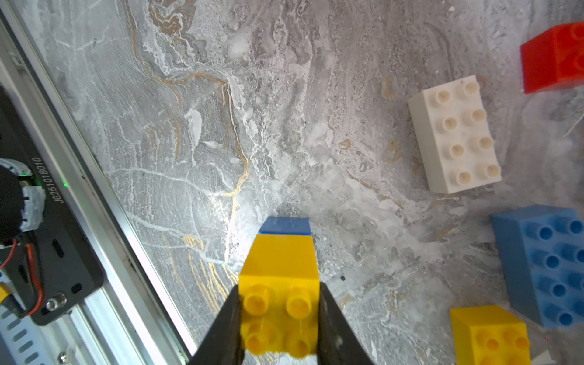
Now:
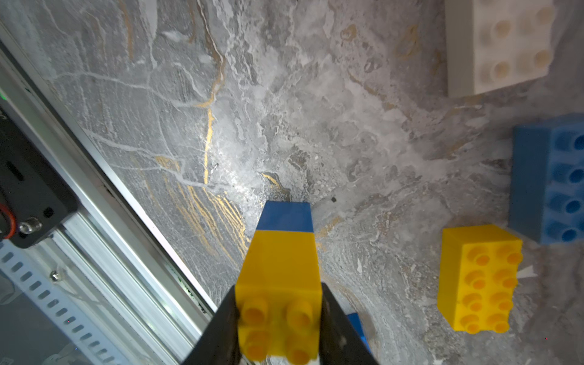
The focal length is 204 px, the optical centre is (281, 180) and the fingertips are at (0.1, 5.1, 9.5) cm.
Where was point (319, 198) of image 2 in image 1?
[329, 277]
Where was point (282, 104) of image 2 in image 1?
[294, 194]
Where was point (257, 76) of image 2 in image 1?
[274, 173]
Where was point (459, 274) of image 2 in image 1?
[474, 359]
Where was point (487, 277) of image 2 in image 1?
[501, 363]
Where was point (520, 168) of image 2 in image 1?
[506, 251]
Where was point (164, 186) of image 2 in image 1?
[188, 263]
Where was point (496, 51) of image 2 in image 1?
[457, 165]
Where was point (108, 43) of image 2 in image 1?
[160, 149]
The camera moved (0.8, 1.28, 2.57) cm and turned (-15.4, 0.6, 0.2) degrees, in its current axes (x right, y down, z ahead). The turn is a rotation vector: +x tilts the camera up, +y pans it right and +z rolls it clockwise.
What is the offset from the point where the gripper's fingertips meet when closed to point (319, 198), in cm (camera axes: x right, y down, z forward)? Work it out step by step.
Match in image 1: (329, 277)
Lens distortion: small, but non-square pixels can throw off triangulation
Depth by eye ≈ 14.4 cm
Right of the camera = (x − centre x) × depth / focal length = (319 − 281) × 14.4 / 204 = 2.7 cm
Down from the camera = (y − centre y) × depth / focal length = (198 − 180) × 14.4 / 204 = 1.3 cm
From the fingertips = (right, down, depth) − fingertips = (2.7, 1.3, 14.4) − (0.1, 5.1, 9.5) = (2.6, -3.8, 4.9) cm
Would closing now pinch that exact spot? no
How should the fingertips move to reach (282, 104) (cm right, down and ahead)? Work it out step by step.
Match in image 1: (294, 194)
Lens distortion: small, but non-square pixels can throw off triangulation
Depth by eye ≈ 12.9 cm
Right of the camera ≈ 0.1 cm
Down from the camera ≈ -4.5 cm
From the fingertips = (right, down, depth) − fingertips = (0.1, -4.5, 12.9) − (0.1, 5.1, 9.5) = (0.0, -9.6, 3.4) cm
Would closing now pinch that exact spot? no
